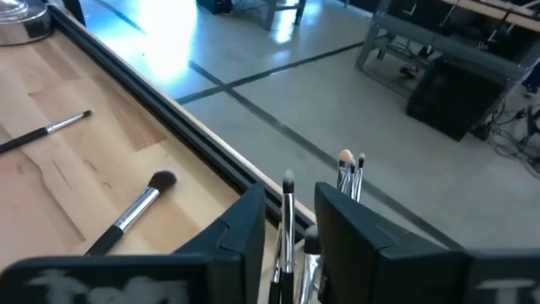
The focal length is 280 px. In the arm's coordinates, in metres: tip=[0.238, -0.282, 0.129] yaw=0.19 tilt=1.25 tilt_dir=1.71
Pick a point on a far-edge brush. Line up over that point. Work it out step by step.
Far-edge brush: pixel (288, 203)
Where the gripper would land: (277, 248)
Error right in the image ≈ 0.003 m
Error up in the image ≈ 0.017 m
Image right, in the arm's axes = (cos(yaw), sin(yaw)) = (cos(0.19), sin(0.19)) = (0.982, 0.189)
Image up, in the arm's axes = (-sin(yaw), cos(yaw)) = (-0.189, 0.982)
Move = error right * image right + error up * image up = 0.003 * (0.982, 0.189) + 0.017 * (-0.189, 0.982) = (0.000, 0.017) m
Goal = tip + move = (0.238, -0.282) + (0.000, 0.017) = (0.238, -0.265) m
Length of the move = sqrt(0.000^2 + 0.017^2) = 0.017 m
Already lined up (within 0.02 m)? 0.017 < 0.02, so yes
